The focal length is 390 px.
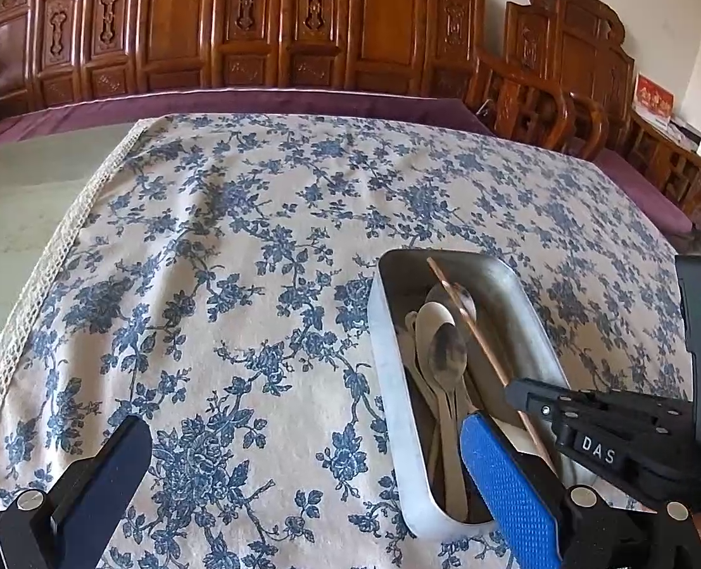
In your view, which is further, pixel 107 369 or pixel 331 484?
pixel 107 369

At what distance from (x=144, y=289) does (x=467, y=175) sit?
46.8cm

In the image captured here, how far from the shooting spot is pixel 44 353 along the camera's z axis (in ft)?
0.78

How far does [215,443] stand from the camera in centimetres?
22.4

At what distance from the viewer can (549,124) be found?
87.7 cm

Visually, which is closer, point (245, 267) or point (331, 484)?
point (331, 484)

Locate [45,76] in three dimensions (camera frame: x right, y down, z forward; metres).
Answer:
(-1.081, -0.802, 0.945)

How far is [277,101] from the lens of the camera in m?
1.02

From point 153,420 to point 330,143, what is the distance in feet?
1.53

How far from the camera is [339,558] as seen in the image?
18.2 cm

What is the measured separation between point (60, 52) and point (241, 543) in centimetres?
157.4

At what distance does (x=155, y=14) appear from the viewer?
37.39 inches

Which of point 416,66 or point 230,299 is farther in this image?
point 416,66

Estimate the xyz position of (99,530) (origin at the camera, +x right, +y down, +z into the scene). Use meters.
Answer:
(-0.060, 0.059, 0.066)

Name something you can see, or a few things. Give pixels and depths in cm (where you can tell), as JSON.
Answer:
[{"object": "metal tray", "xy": [387, 333], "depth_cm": 24.9}, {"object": "flowered tablecloth", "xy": [245, 257], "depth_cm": 35.4}, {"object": "chopstick", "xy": [473, 330]}]

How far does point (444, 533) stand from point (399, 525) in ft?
0.11

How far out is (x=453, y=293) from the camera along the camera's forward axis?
11.50 inches

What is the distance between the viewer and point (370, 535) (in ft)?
0.64
